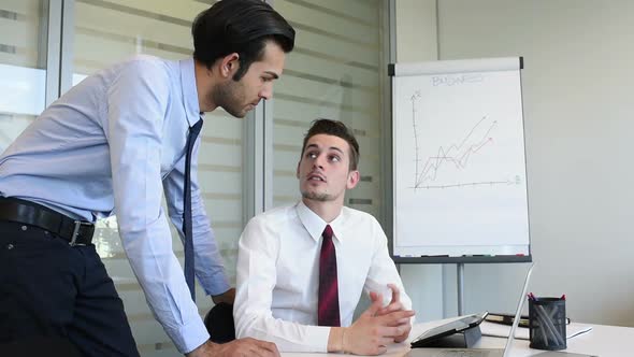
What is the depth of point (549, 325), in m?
1.62
